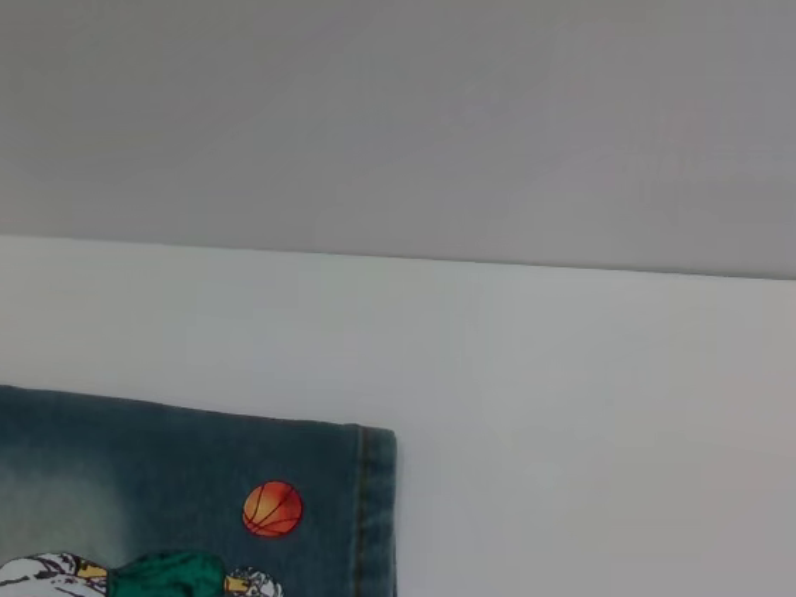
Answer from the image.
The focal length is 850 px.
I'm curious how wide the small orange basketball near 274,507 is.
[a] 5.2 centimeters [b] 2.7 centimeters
b
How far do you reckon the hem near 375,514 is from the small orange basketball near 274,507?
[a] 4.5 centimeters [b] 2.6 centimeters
a
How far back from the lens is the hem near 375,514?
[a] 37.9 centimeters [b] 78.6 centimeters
a
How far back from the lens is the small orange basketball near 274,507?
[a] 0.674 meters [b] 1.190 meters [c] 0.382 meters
c
